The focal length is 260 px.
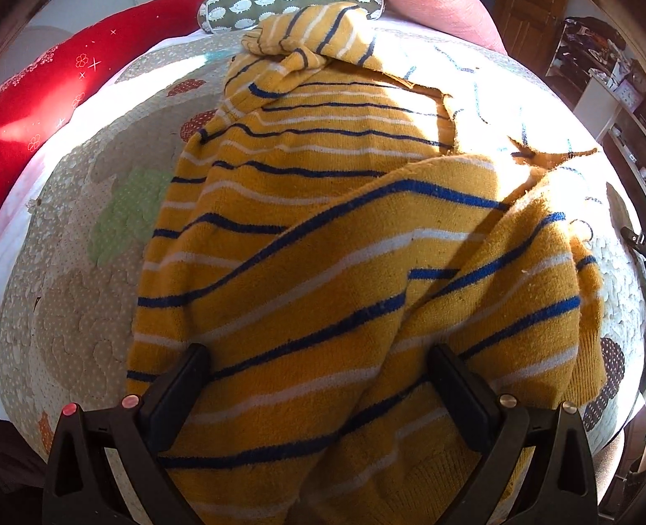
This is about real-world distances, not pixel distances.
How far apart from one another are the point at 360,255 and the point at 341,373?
0.039 m

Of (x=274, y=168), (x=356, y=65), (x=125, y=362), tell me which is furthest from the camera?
(x=356, y=65)

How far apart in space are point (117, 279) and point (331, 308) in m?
0.128

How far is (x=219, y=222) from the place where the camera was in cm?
11.4

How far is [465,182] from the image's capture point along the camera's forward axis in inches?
3.91

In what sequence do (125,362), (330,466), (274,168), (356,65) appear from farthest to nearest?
(356,65) > (274,168) > (125,362) > (330,466)

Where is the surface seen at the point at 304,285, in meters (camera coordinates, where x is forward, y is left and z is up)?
(0.089, 0.006, -0.008)

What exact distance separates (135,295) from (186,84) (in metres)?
0.262

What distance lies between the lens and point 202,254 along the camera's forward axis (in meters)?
0.106

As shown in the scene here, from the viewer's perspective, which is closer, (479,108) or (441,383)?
(441,383)

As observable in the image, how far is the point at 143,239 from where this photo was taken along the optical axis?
128 millimetres

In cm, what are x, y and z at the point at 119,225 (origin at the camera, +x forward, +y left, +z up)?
(13.3, 13.9, 2.7)

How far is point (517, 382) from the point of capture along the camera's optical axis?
6.6 centimetres

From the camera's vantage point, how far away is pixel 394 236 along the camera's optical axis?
86 mm

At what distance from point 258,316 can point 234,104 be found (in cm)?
15.3

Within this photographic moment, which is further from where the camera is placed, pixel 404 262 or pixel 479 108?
pixel 479 108

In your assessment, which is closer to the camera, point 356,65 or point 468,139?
point 468,139

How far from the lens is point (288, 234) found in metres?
0.095

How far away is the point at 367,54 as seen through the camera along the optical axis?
17.0 centimetres

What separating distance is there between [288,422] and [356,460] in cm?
3.0

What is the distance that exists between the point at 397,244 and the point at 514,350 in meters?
0.063

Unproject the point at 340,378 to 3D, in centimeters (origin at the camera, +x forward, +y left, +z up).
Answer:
(7.3, -0.5, -3.6)

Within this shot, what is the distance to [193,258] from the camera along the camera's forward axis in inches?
4.10
